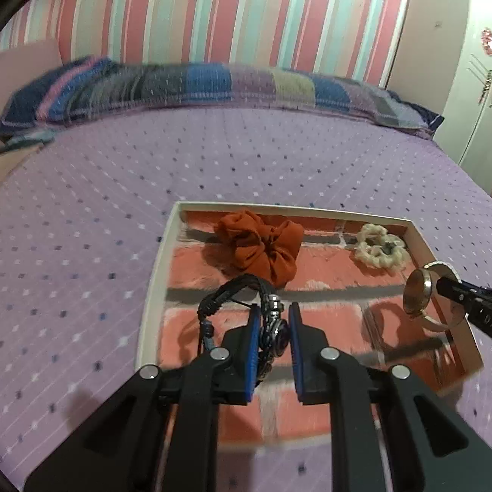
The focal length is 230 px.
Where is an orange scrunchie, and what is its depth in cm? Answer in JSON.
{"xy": [265, 250], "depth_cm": 22.8}
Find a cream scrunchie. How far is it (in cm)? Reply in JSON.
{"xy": [386, 253], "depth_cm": 26.6}
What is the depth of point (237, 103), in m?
0.691
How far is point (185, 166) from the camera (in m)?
0.371
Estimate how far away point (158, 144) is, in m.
0.432
